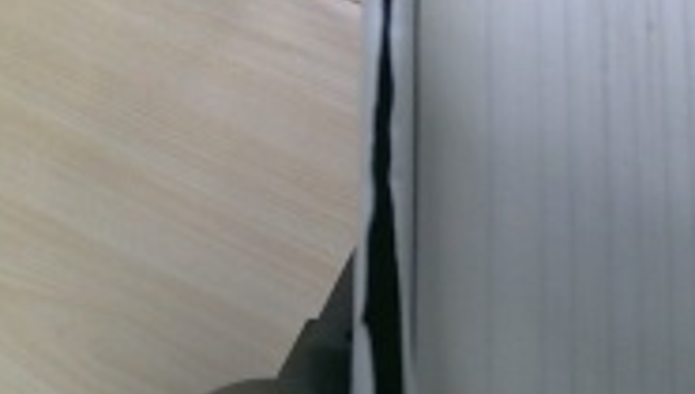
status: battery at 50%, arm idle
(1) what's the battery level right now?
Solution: 50%
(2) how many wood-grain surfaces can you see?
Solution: there's one wood-grain surface.
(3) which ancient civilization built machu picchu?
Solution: the inca
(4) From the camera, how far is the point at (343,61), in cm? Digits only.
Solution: 29.8
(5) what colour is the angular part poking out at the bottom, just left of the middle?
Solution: it's dark grey.
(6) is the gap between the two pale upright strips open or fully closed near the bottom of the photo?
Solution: open
